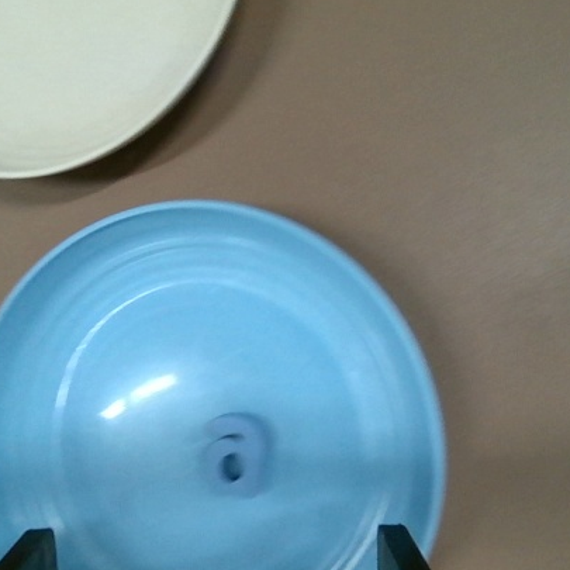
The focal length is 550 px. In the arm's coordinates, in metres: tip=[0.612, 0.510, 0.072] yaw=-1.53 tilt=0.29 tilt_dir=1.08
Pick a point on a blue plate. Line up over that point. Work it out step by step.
Blue plate: pixel (83, 349)
Spot straight below the gripper: (268, 481)
Error right in the image: about -0.083 m
Error up in the image: about 0.056 m
Image right, in the arm's axes = (cos(yaw), sin(yaw)) = (cos(-1.53), sin(-1.53)) = (0.041, -0.999)
Image up, in the arm's axes = (-sin(yaw), cos(yaw)) = (0.999, 0.041)
Move = error right * image right + error up * image up = -0.083 * (0.041, -0.999) + 0.056 * (0.999, 0.041) = (0.053, 0.085) m
Goal = tip + move = (0.612, 0.510) + (0.053, 0.085) = (0.665, 0.595) m
Length of the move = sqrt(0.053^2 + 0.085^2) = 0.100 m
Lined up to begin with (within 0.02 m)? 0.100 >= 0.02, so no
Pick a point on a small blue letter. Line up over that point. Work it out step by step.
Small blue letter: pixel (235, 459)
Spot straight below the gripper: (268, 481)
Error right in the image: about -0.015 m
Error up in the image: about 0.009 m
Image right, in the arm's axes = (cos(yaw), sin(yaw)) = (cos(-1.53), sin(-1.53)) = (0.041, -0.999)
Image up, in the arm's axes = (-sin(yaw), cos(yaw)) = (0.999, 0.041)
Move = error right * image right + error up * image up = -0.015 * (0.041, -0.999) + 0.009 * (0.999, 0.041) = (0.008, 0.015) m
Goal = tip + move = (0.612, 0.510) + (0.008, 0.015) = (0.620, 0.525) m
Length of the move = sqrt(0.008^2 + 0.015^2) = 0.017 m
Lined up to begin with (within 0.02 m)? 0.017 < 0.02, so yes
